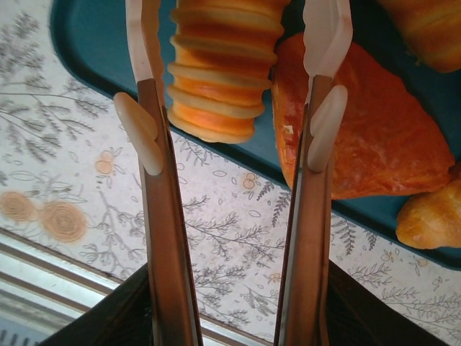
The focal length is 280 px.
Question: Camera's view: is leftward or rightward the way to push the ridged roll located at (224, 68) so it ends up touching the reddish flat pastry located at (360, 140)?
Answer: Rightward

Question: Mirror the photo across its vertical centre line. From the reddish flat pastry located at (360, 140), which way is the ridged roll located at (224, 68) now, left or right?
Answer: Right

